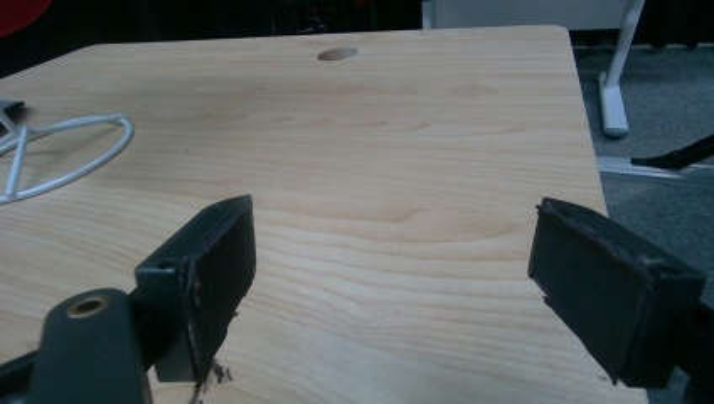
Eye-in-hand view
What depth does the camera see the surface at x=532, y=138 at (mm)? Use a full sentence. Judging by eye, the surface at x=532, y=138 is 244 mm from the camera.
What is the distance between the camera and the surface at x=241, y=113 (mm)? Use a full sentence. The depth of the surface at x=241, y=113 is 341 mm.
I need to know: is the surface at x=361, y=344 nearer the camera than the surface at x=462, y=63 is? yes
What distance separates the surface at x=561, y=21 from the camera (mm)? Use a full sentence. From the viewpoint of this photo, the surface at x=561, y=21 is 1433 mm away.
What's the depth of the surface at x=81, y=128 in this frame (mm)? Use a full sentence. Looking through the camera, the surface at x=81, y=128 is about 369 mm away.
